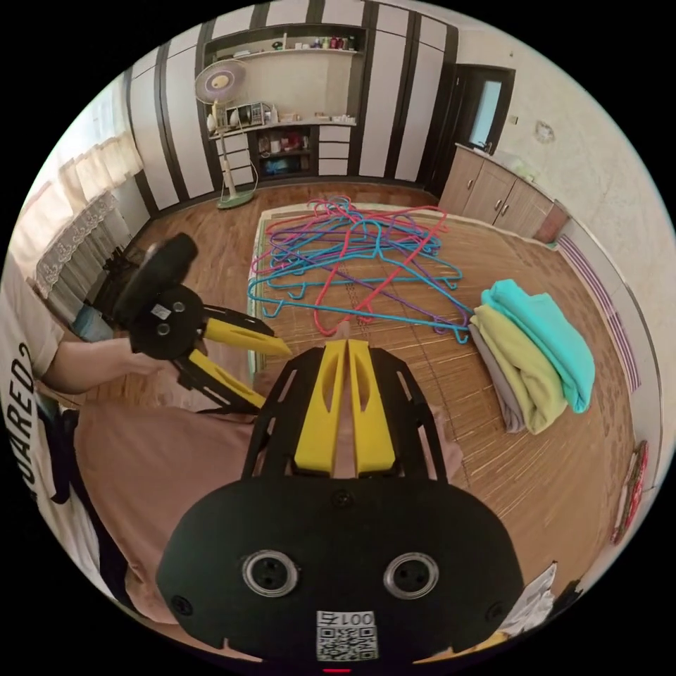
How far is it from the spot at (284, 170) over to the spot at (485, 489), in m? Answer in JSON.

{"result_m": 2.893}

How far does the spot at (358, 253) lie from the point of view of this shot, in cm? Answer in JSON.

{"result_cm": 40.2}

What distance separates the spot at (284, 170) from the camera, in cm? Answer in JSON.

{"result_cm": 175.2}

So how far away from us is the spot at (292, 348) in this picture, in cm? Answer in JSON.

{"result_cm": 29.8}

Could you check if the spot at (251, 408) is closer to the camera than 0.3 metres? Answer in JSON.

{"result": true}

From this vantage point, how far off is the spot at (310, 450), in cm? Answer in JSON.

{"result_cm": 6.2}

